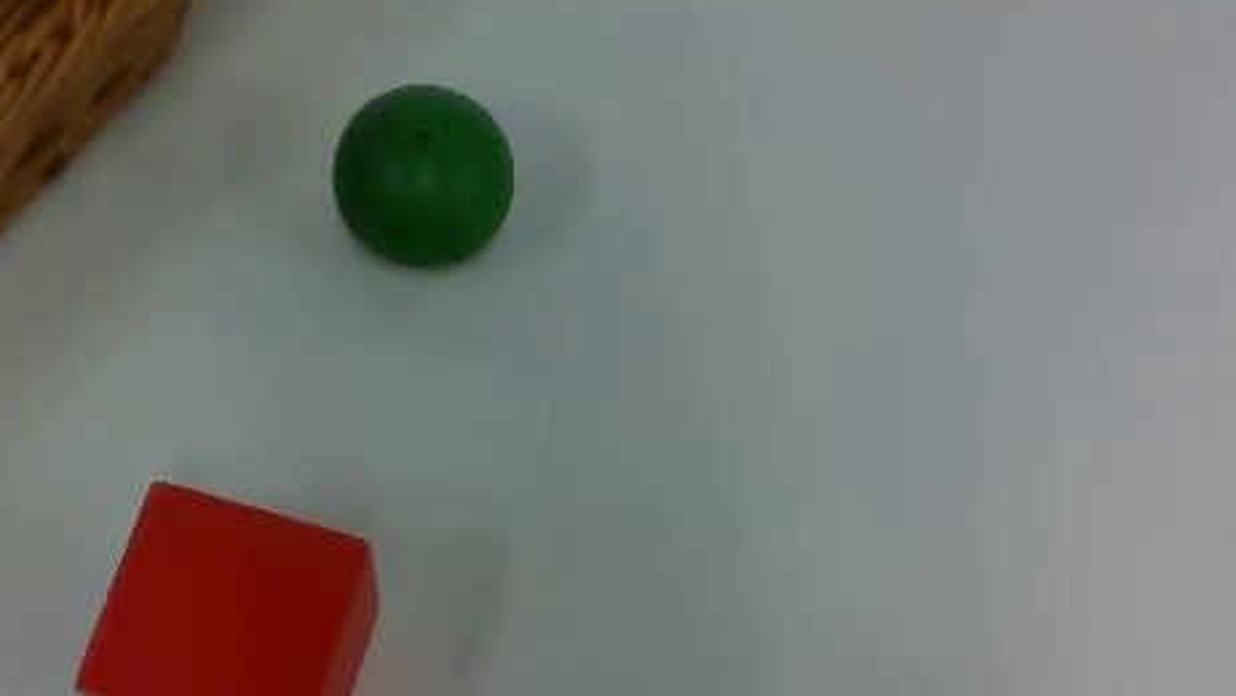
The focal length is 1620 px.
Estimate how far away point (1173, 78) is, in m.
0.431
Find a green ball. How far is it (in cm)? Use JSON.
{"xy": [426, 175], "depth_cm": 38.5}
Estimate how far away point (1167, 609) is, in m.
0.383
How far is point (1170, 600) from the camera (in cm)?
38.3
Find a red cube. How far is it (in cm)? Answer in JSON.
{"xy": [226, 630], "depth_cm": 33.5}
